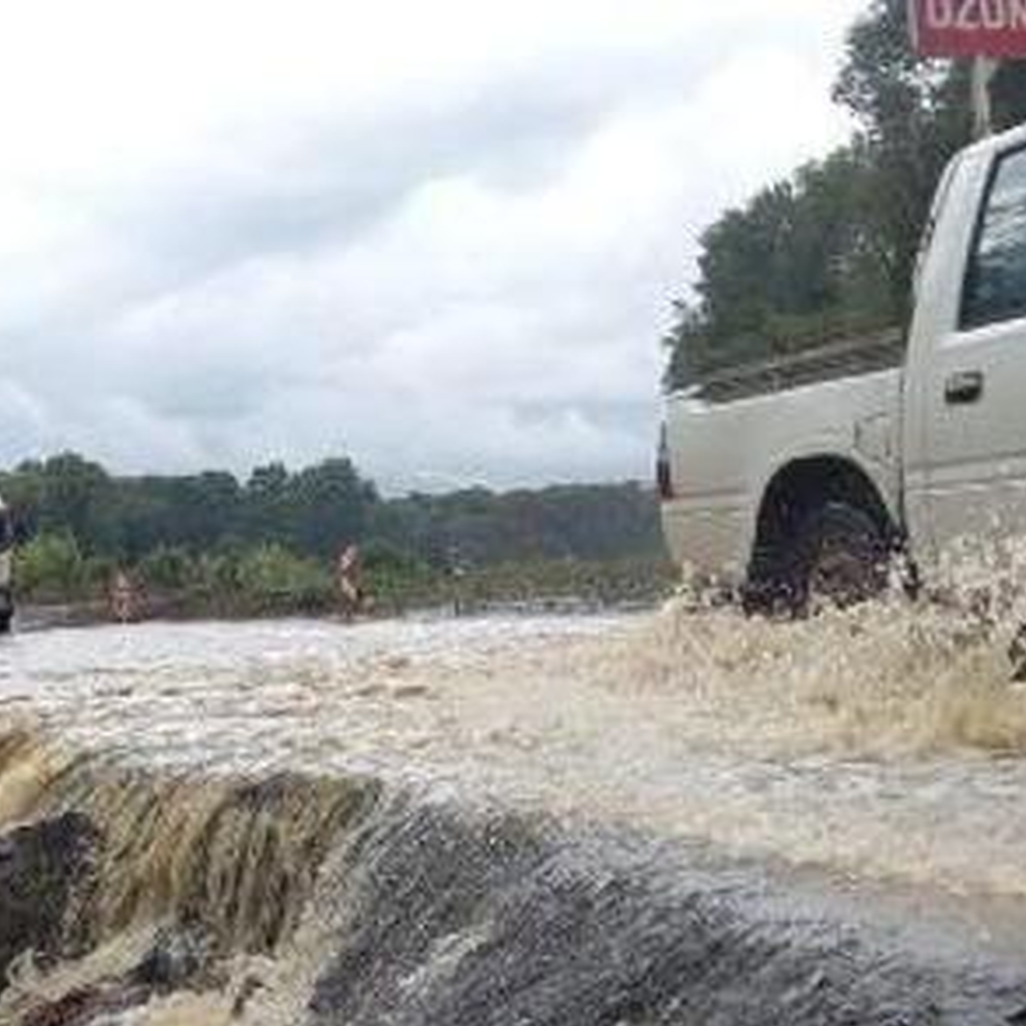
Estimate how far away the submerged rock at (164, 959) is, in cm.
715.6
